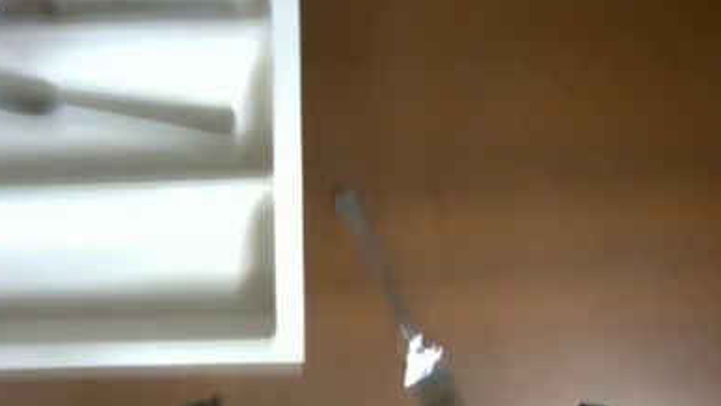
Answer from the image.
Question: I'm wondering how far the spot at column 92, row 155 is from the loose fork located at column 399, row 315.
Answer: 9.9 inches

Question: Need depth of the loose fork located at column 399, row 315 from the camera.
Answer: 17.1 inches

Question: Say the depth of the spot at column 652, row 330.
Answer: 16.9 inches

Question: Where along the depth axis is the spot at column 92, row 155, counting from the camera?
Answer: 17.5 inches

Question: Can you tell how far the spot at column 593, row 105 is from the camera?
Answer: 17.4 inches

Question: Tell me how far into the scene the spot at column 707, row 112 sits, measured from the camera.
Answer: 17.3 inches

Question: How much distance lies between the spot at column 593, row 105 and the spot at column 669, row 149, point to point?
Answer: 2.6 inches

